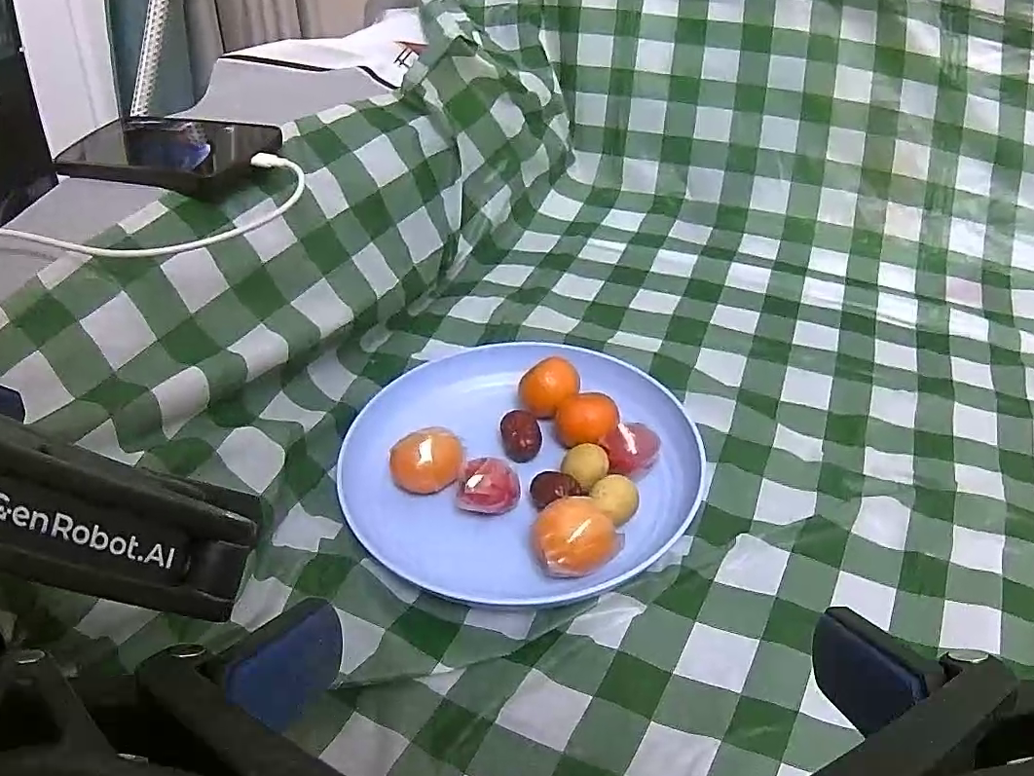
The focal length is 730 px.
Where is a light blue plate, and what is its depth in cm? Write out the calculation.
Pixel: (451, 552)
Opposite edges: (337, 475), (706, 475)
Span in the image = 706 − 337 = 369 px
True span ≈ 19.8 cm
Depth = focal length × true span / span in the image = 730 × 19.8 / 369 = 39.2 cm
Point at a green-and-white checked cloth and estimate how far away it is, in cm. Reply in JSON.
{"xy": [943, 148], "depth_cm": 55.2}
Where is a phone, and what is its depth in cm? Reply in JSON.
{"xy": [192, 157], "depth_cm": 36.9}
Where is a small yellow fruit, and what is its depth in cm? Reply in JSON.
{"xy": [586, 464], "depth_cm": 38.8}
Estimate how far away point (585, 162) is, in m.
0.658
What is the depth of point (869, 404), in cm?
45.9
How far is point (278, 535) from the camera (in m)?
0.352
